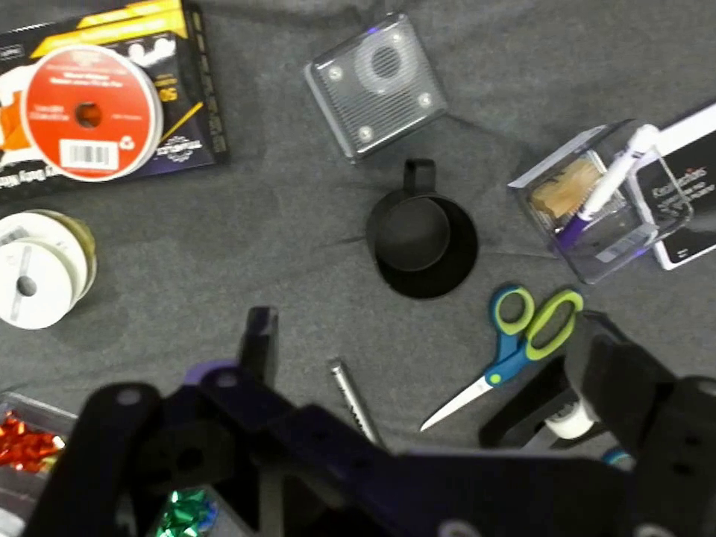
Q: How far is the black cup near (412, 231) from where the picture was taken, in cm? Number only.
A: 50.8
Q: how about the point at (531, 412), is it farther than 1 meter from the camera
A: no
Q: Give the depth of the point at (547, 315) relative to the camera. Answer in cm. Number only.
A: 54.9
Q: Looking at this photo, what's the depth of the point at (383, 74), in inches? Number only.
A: 16.7
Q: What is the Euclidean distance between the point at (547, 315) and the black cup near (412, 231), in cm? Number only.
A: 16.3
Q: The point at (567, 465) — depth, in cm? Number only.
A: 9.7
